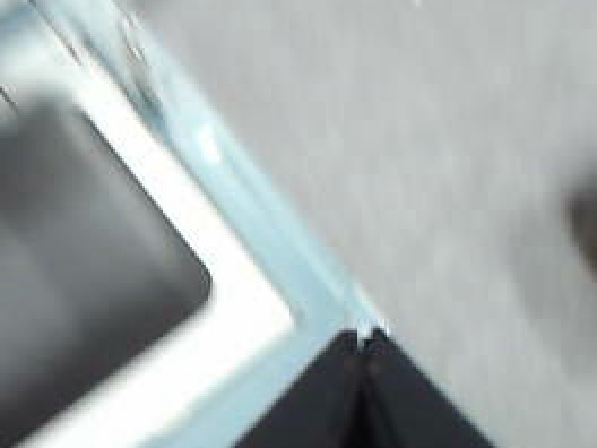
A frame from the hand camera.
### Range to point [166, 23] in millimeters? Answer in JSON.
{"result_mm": 396}

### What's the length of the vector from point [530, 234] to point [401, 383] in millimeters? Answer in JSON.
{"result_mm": 299}

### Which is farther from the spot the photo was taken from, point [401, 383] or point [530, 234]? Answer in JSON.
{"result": "point [530, 234]"}

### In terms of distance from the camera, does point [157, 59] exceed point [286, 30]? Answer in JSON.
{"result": false}

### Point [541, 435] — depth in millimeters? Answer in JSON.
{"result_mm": 378}

